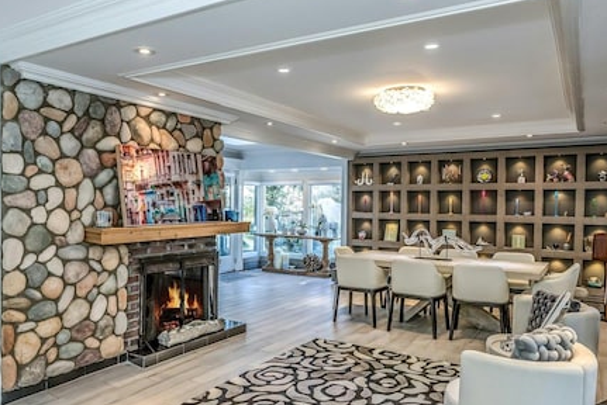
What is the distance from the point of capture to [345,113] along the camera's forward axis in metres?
5.87

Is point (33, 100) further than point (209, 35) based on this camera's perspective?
Yes

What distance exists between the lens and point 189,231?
183 inches

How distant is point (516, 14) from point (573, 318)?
2.18 meters

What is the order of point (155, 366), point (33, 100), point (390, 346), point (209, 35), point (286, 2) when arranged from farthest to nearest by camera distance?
1. point (390, 346)
2. point (155, 366)
3. point (33, 100)
4. point (209, 35)
5. point (286, 2)

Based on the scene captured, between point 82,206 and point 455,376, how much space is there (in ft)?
11.2

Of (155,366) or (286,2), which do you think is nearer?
(286,2)

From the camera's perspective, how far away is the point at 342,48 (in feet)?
11.6

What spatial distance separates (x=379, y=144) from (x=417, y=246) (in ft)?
5.50

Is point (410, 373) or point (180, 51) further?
point (410, 373)

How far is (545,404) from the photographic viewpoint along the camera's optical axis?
236cm

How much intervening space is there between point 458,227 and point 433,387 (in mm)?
4721

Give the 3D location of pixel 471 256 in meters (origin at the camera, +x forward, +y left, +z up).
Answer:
(6.59, -2.19, -0.72)

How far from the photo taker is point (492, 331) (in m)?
5.78

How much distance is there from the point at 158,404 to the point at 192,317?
169 cm

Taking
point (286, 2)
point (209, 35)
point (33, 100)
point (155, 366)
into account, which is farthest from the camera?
point (155, 366)

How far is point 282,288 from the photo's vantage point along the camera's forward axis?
8245 mm

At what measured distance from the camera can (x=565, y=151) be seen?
7.44 metres

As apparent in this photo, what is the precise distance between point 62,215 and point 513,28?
3.45 m

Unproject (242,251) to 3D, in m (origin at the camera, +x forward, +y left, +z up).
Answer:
(10.43, 1.30, -1.05)

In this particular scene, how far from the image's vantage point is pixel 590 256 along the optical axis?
23.6 ft

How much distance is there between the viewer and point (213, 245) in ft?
17.5

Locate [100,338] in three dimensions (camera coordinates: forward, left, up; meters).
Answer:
(4.08, 1.74, -1.17)
